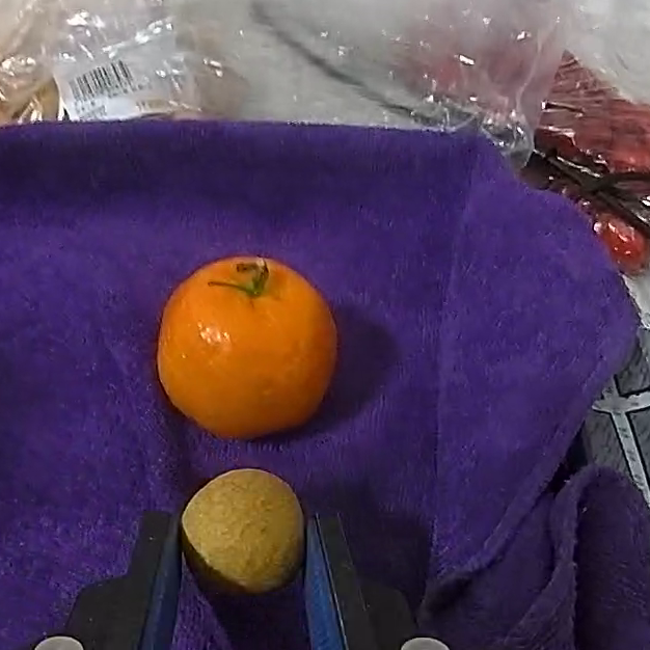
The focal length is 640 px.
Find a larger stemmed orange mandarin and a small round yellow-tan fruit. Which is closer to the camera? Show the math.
Larger stemmed orange mandarin: pixel (249, 341), depth ≈ 13.9 cm
Small round yellow-tan fruit: pixel (243, 523), depth ≈ 11.4 cm
Depths: 11.4 < 13.9
Closer: small round yellow-tan fruit
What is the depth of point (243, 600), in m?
0.13
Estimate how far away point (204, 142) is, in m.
0.20
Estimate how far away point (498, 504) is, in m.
0.12
